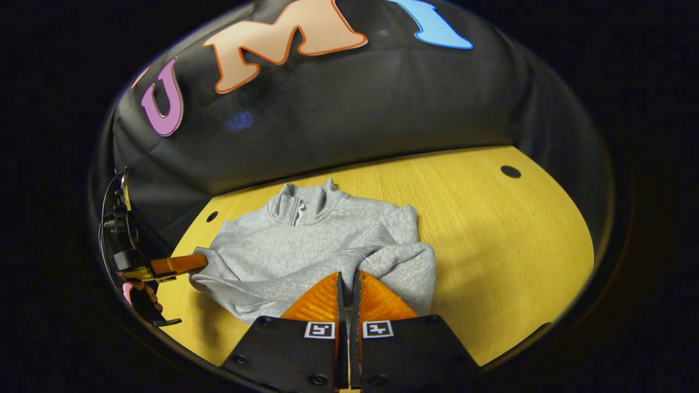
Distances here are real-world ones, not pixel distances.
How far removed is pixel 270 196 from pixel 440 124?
1.520ft

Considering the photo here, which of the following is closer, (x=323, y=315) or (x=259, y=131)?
(x=323, y=315)

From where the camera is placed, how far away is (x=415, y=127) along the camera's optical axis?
352 millimetres

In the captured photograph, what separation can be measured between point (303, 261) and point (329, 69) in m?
0.41

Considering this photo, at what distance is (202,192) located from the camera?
0.47 m

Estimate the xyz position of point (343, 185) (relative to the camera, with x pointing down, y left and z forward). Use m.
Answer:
(-0.039, 0.013, 0.372)

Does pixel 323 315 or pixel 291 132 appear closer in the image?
pixel 323 315

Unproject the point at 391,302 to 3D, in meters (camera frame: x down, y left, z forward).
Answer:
(0.071, -0.026, 0.091)

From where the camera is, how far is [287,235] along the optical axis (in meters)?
0.27

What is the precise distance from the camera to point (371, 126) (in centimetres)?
35.6

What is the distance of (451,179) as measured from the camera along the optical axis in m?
0.30

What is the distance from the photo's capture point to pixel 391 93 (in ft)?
0.99

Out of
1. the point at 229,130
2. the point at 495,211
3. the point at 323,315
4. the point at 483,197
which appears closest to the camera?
the point at 323,315

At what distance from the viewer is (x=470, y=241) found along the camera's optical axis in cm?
19.2

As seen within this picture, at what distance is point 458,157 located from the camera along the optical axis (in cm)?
35.8

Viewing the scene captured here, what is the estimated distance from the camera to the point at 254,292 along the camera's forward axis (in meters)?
0.16

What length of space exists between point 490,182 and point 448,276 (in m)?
0.24

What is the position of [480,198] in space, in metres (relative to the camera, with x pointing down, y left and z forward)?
(-0.005, -0.227, 0.243)

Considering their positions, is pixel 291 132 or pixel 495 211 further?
pixel 291 132

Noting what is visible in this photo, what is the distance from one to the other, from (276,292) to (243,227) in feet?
0.74

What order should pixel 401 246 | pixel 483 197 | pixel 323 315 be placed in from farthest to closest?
pixel 483 197 > pixel 401 246 > pixel 323 315

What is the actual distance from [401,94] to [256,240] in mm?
436

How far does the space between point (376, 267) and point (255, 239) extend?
0.746 ft
